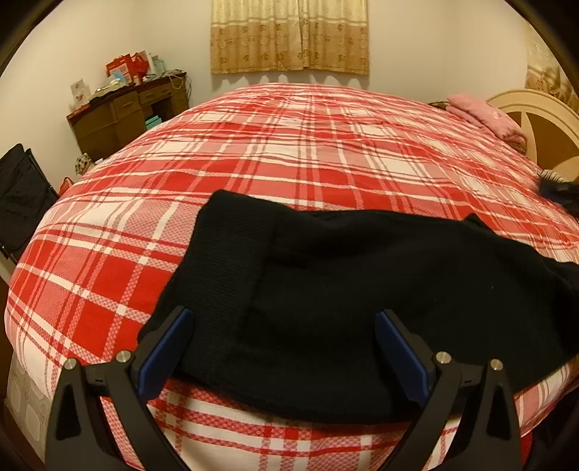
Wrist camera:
How far is the brown desk @ (123,116) to the red plaid bed @ (308,145)? Round it.
approx 157 cm

From where this photo was taken, how far away is the brown desk @ (123,116)? Round it.
The brown desk @ (123,116) sits about 104 cm away.

what is distance between the point at (190,425) and the point at (403,372)
Round it.
Around 10 cm.

what's the real distance the point at (447,337) to the point at (98,183)
Round it.
Around 39 cm.

I'm wondering how far the point at (178,349) is from the point at (326,187). Round it.
19 cm or so.

At what distance from the camera does the red plaid bed @ (308,145) appear? Round it.
The red plaid bed @ (308,145) sits about 29 cm away.

What is the distance between the camera and the point at (178,349)? Round it.
Looks like 9 cm.

Say which is nearer to the lens: the point at (214,100) or the point at (190,425).
The nearer one is the point at (190,425).

